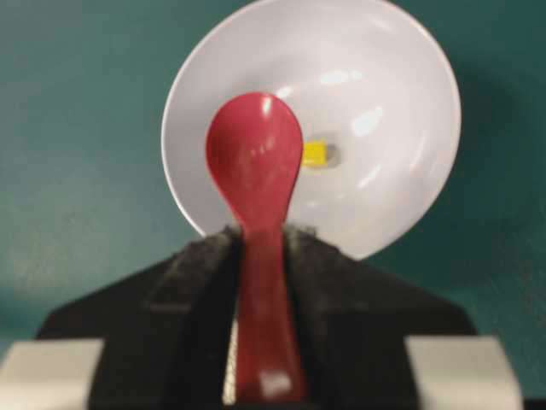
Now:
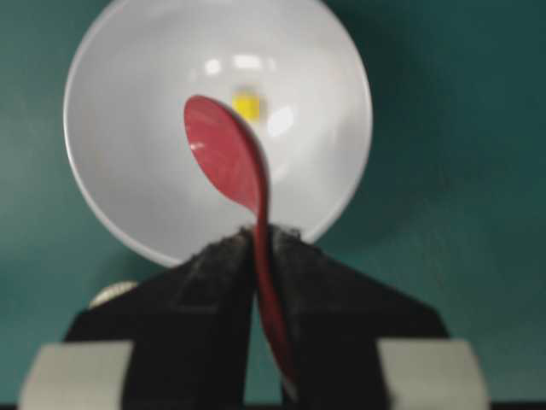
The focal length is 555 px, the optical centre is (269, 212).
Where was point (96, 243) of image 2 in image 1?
hidden
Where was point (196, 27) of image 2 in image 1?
[299, 94]
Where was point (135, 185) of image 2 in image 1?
[225, 219]
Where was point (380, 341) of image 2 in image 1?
on the gripper
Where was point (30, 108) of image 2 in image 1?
[143, 173]
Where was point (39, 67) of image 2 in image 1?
[158, 138]
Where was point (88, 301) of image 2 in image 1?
hidden
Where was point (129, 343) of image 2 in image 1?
on the gripper
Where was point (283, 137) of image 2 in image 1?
[376, 189]
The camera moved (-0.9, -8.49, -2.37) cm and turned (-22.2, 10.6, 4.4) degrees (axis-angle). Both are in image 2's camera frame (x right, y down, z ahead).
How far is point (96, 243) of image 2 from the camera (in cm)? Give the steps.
In image 1: hidden, so can't triangulate
Depth: about 34.1 cm
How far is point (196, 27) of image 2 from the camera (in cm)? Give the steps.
In image 1: (299, 94)
Lens distortion: small
Without the rotation = (299, 94) rotated by (22.2, -10.6, -4.4) degrees = (170, -166)
Shift in y = -166 - 27 = -193 px
Pixels from centre = -166 - 212 = -378 px
Depth = (focal length * move down - pixels from centre * move ahead) / shift = (555 * (-8.49) - (-378) * (-2.37)) / (-193) = (-4711.95 - 895.86) / (-193) = -5607.81 / (-193) = 29.1 cm
